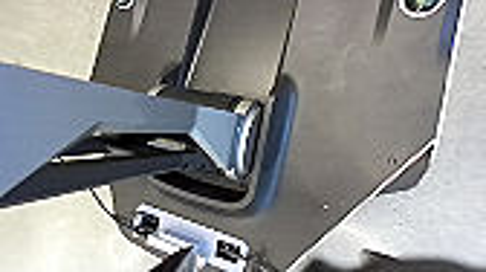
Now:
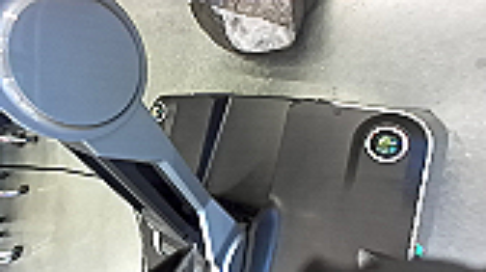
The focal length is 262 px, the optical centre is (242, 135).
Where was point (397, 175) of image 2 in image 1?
[433, 26]
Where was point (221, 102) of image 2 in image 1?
out of view
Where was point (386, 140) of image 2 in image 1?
out of view
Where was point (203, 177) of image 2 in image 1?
[189, 73]
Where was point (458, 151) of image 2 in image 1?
hidden
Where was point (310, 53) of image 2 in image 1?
out of view
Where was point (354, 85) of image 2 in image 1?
out of view
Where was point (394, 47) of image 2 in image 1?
out of view
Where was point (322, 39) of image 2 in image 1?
out of view
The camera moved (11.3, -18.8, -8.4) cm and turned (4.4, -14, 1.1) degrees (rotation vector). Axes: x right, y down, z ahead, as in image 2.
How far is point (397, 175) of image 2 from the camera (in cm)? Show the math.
Same point in image 1: (433, 26)
Lens distortion: small
Without the rotation = (433, 26) rotated by (-4.4, 14, -1.1) degrees = (543, 20)
Parallax in y = 20 - 175 = -155 px
Pixels from centre = 20 - 135 = -115 px
Depth = (focal length * move down - pixels from centre * move ahead) / parallax = (262 * (-18.8) - (-115) * (-8.4)) / (-155) = (-4925.6 - 966) / (-155) = -5891.6 / (-155) = 38.0 cm
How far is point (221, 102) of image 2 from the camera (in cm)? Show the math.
Same point in image 1: out of view, so can't triangulate
Depth: about 62.9 cm
